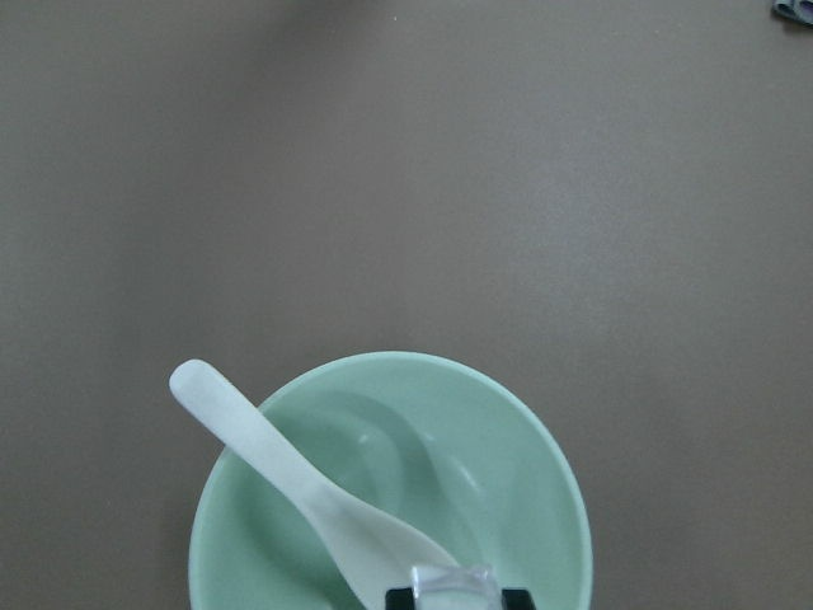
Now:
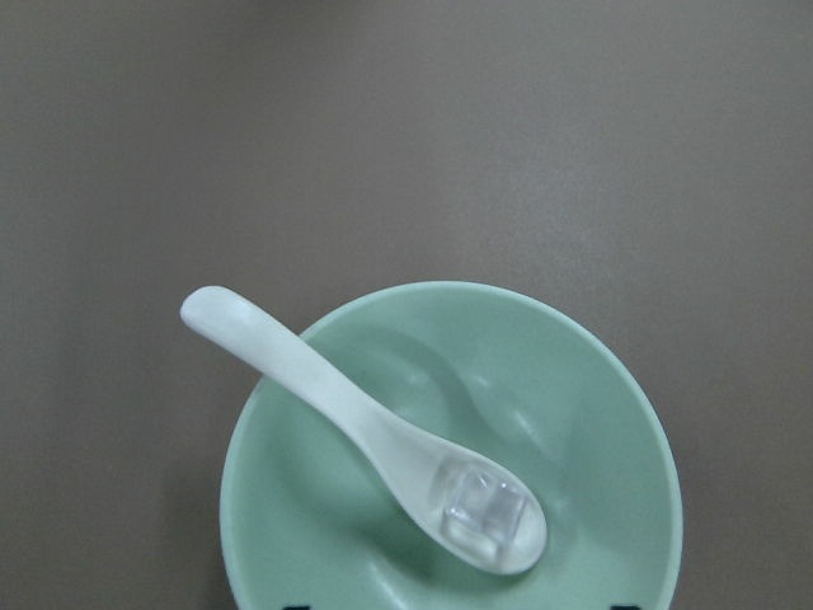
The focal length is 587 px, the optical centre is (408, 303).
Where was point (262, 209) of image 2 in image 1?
[249, 260]
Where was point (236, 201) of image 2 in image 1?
[227, 252]
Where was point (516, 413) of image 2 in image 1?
[466, 469]
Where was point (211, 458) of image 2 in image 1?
[195, 498]
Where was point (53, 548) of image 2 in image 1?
[57, 577]
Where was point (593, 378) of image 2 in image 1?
[528, 446]
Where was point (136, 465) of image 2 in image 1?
[129, 504]
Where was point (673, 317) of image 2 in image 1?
[626, 372]
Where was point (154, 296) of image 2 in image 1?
[149, 344]
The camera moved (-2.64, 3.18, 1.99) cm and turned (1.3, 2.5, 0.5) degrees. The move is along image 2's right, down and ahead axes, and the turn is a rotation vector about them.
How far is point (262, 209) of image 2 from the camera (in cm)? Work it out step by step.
In image 1: (249, 260)
Lens distortion: small
With the camera's turn undone = (249, 260) rotated by (-1.3, -2.5, -0.5) degrees = (221, 274)
Disparity in y = 274 - 209 = 65 px
Pixels from centre = 274 - 303 = -29 px
Depth = (focal length · move down - pixels from centre · move ahead) / disparity = (587 · 3.18 - (-29) · 1.99) / 65 = (1866.66 - (-57.71)) / 65 = 1924.37 / 65 = 29.6 cm
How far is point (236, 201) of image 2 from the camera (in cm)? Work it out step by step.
In image 1: (227, 252)
Lens distortion: small
With the camera's turn undone = (227, 252) rotated by (-1.3, -2.5, -0.5) degrees = (198, 266)
Disparity in y = 266 - 201 = 65 px
Pixels from centre = 266 - 303 = -37 px
Depth = (focal length · move down - pixels from centre · move ahead) / disparity = (587 · 3.18 - (-37) · 1.99) / 65 = (1866.66 - (-73.63)) / 65 = 1940.29 / 65 = 29.9 cm
